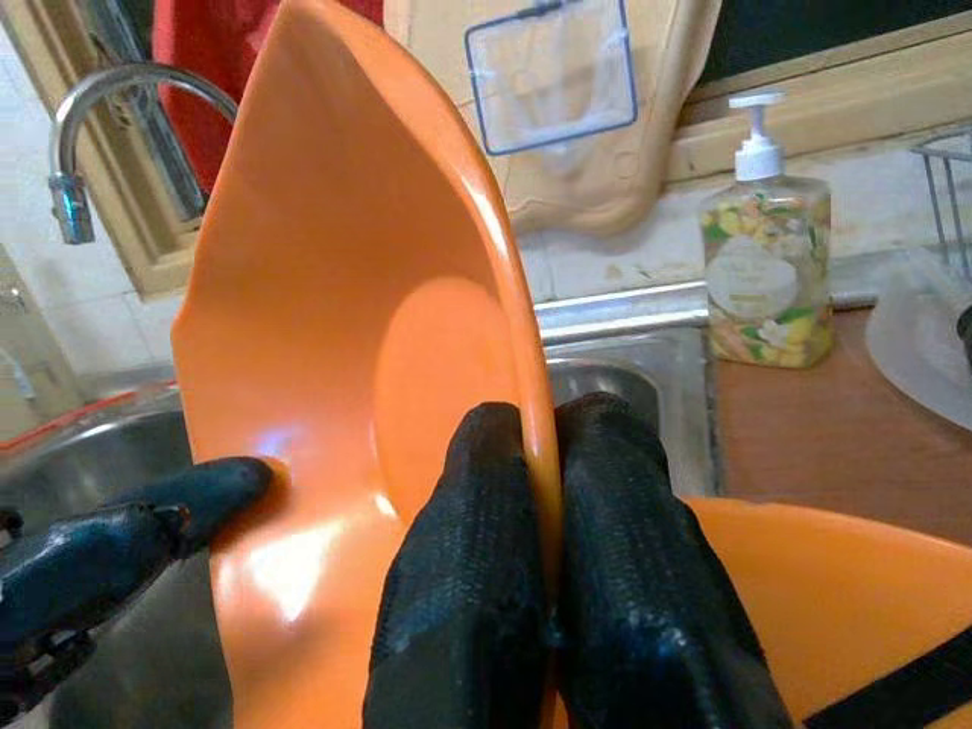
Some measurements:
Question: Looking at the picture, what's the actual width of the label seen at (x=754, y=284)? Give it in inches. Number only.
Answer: 2.3

